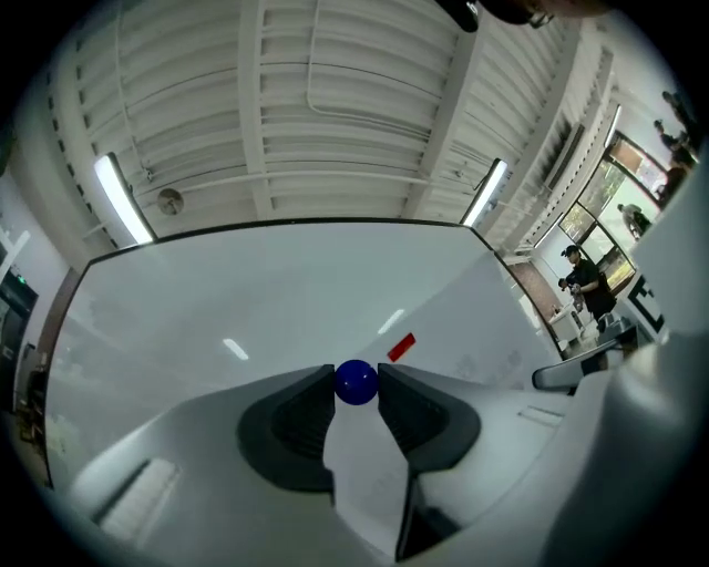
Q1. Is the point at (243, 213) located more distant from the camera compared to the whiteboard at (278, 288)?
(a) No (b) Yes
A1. b

